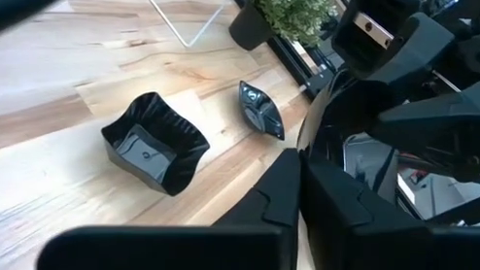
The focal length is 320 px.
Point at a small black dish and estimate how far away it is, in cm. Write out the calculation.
Location: (156, 145)
Opposite edges: (121, 116), (191, 177)
Size in pixels = √((191 - 121)² + (177 - 116)²) = 93 px
Actual size ≈ 8.8 cm
Distance from the camera = focal length · actual size / size in pixels = 320 · 8.8 / 93 = 30.3 cm
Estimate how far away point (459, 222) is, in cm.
65.8
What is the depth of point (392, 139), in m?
0.157
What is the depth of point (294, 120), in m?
0.612
